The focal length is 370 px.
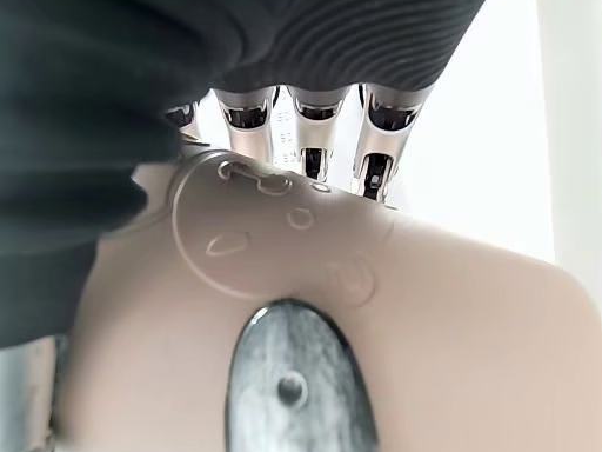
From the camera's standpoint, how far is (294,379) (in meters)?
0.067

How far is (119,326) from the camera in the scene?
0.243ft

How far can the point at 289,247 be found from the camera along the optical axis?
0.263 ft

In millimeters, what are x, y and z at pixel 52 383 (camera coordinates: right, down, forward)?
(-50, 32, 70)

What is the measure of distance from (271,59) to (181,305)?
0.178ft

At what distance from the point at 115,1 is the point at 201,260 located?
0.048 m

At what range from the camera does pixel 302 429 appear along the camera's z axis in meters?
0.066

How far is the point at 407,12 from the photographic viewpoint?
0.071 m

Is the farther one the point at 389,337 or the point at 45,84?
the point at 389,337

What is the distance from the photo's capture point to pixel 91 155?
0.166 feet

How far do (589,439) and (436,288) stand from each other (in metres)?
0.037

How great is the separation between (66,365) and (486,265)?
0.093m

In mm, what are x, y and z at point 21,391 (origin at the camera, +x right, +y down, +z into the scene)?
(-50, 29, 61)

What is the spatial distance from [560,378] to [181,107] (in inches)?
3.39

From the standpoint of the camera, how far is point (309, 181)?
94 millimetres

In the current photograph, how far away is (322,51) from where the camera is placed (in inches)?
3.10

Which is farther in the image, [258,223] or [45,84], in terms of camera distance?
[258,223]

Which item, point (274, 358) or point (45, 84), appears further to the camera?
point (274, 358)

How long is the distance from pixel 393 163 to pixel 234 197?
8.1 centimetres

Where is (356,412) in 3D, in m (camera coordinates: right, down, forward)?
(0.011, 0.035, 0.068)

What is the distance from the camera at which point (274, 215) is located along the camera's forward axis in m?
0.085
